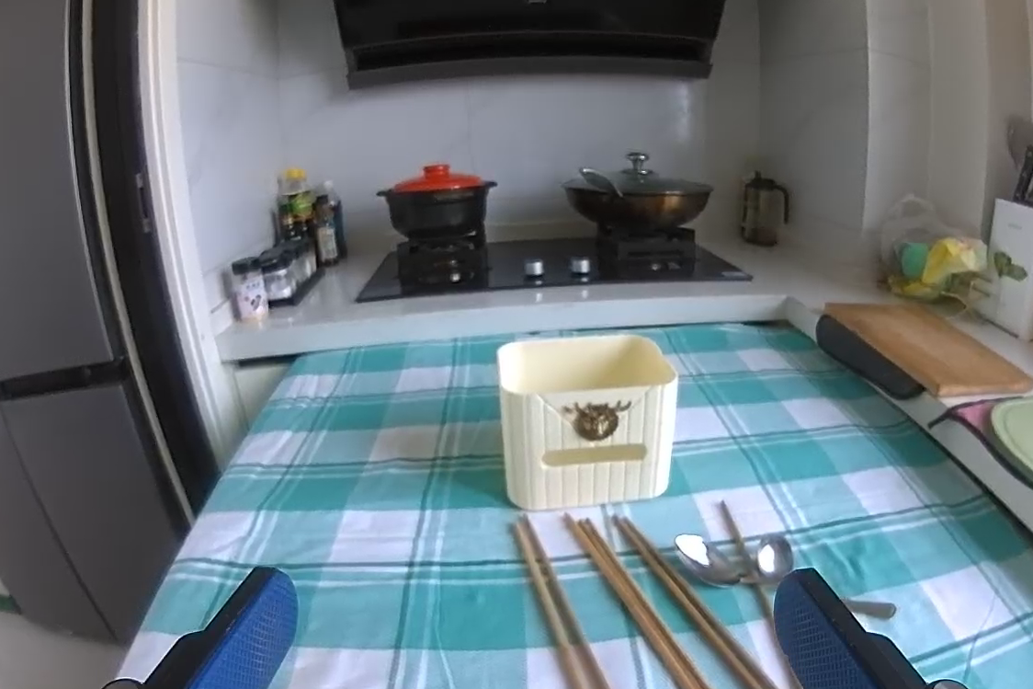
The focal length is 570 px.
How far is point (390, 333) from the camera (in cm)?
91.6
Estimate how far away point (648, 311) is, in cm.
93.9
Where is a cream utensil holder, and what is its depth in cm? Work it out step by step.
Location: (586, 409)
Endpoints: (501, 426), (674, 416)
Size in the image = sqrt((674 - 501)^2 + (426 - 416)^2) = 173 px
Actual size: about 15.7 cm
Distance from the camera = focal length * actual size / size in the image = 570 * 15.7 / 173 = 51.7 cm
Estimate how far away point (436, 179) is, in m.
1.07
